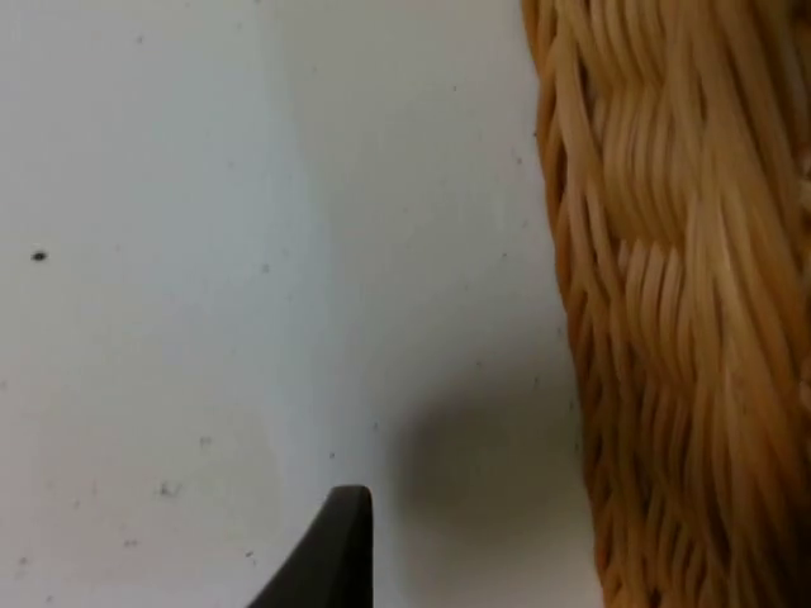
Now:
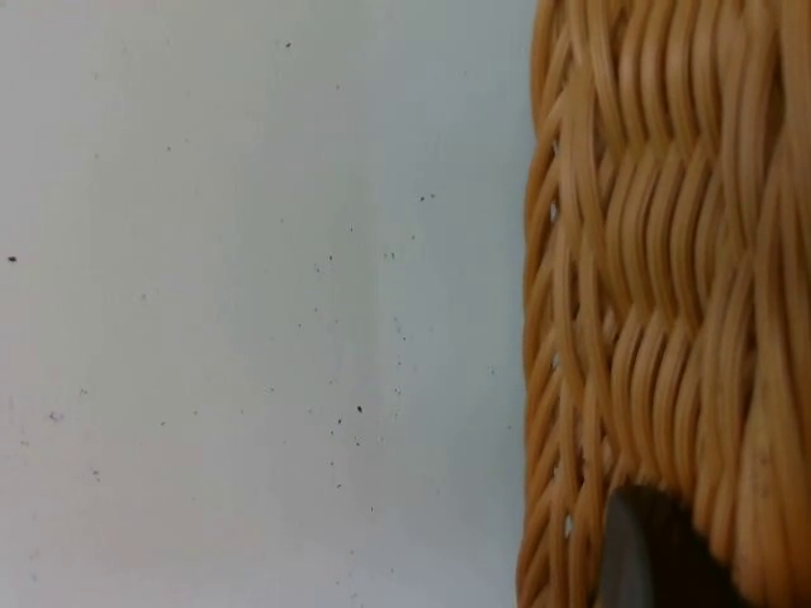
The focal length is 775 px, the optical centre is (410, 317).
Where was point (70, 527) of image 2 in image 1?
out of view
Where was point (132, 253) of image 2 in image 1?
[230, 199]
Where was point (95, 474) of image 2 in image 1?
[255, 551]
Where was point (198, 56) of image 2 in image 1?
out of view
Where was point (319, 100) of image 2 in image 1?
out of view
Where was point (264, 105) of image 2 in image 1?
out of view
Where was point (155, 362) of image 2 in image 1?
[305, 366]
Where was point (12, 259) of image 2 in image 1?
[35, 254]
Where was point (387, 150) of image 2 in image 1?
out of view
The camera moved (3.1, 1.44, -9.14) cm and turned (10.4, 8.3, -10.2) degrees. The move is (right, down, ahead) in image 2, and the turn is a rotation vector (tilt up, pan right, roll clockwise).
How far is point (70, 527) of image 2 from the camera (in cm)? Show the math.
Match in image 1: out of view, so can't triangulate
Depth by eye: about 21.0 cm
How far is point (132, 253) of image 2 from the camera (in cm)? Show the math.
Match in image 1: (230, 199)
Lens distortion: small
Corrected for the turn = (230, 199) rotated by (-10.4, -8.3, 10.2) degrees = (123, 297)
Shift in y = 297 - 253 = 44 px
Pixels from centre = 297 - 317 = -20 px
Depth = (focal length * move down - pixels from centre * move ahead) / shift = (775 * 1.44 - (-20) * (-9.14)) / 44 = (1116 - 182.8) / 44 = 933.2 / 44 = 21.2 cm
